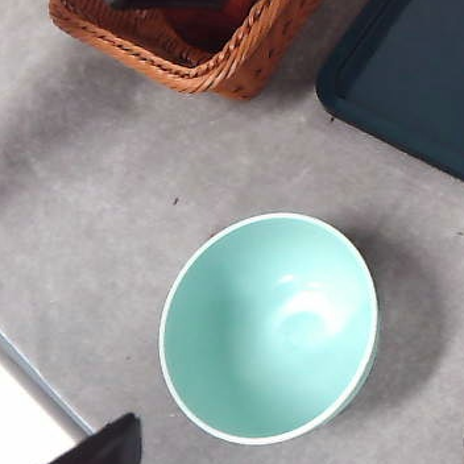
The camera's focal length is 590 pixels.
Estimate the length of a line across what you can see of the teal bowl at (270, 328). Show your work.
Real size ~ 12.2 cm
Opposite edges: (257, 216), (280, 442)
Size in pixels = sqrt((280 - 257)**2 + (442 - 216)**2) = 227 px
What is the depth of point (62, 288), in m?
0.432
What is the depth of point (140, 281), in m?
0.409
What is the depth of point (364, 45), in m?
0.395
